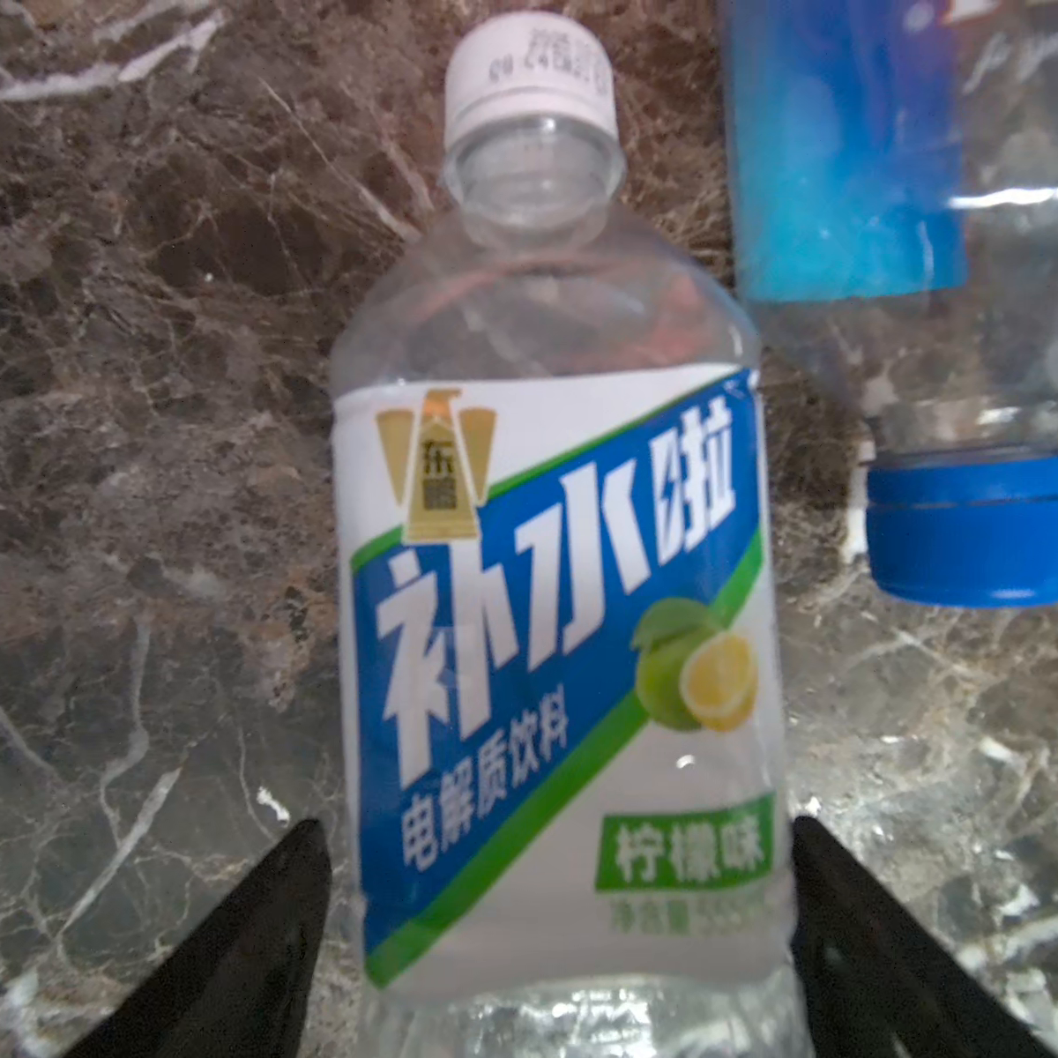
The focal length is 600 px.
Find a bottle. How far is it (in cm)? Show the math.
Pixel: (558, 651)
Opposite edges: (341, 550), (767, 528)
Apparent size = √((767 - 341)² + (550 - 528)²) = 427 px
Real size ≈ 5.4 cm
Distance = focal length × real size / apparent size = 600 × 5.4 / 427 = 7.6 cm
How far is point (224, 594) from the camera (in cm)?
13.7
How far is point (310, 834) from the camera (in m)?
0.089
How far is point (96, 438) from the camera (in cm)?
13.7
